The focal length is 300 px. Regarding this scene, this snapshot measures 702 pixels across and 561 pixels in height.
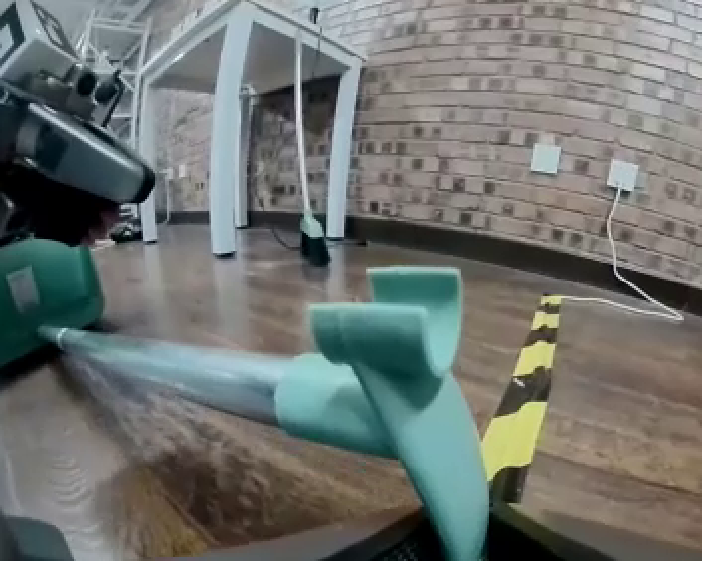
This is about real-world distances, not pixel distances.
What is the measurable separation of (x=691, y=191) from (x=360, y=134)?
122.5 cm

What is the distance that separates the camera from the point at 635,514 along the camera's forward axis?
95mm

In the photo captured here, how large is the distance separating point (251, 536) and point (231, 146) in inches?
38.23

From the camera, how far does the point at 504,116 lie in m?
0.91

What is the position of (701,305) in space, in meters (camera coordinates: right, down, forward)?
(1.074, -0.002, 0.530)

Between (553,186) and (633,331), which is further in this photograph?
(553,186)

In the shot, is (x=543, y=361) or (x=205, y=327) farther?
(x=205, y=327)

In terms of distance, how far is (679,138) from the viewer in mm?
553

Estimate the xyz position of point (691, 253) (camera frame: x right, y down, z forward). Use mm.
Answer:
(1007, -169, 555)

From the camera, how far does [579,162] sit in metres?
0.77

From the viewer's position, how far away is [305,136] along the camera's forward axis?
1.47 meters

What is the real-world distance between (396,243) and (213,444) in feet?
3.59

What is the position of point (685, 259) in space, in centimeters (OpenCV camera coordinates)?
(99.6, -14.6, 57.0)

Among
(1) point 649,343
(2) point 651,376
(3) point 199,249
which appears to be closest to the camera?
(2) point 651,376

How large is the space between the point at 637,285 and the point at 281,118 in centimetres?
171.4

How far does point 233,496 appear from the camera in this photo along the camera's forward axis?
166 millimetres

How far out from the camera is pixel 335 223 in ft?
4.32

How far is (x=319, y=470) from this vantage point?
0.18 metres

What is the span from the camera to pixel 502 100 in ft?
2.97

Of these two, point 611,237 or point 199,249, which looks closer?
point 611,237

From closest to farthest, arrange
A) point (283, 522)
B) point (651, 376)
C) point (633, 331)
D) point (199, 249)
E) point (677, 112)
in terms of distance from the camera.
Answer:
point (283, 522), point (651, 376), point (633, 331), point (677, 112), point (199, 249)

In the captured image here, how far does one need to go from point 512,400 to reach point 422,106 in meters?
1.16

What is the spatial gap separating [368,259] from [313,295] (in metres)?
0.38
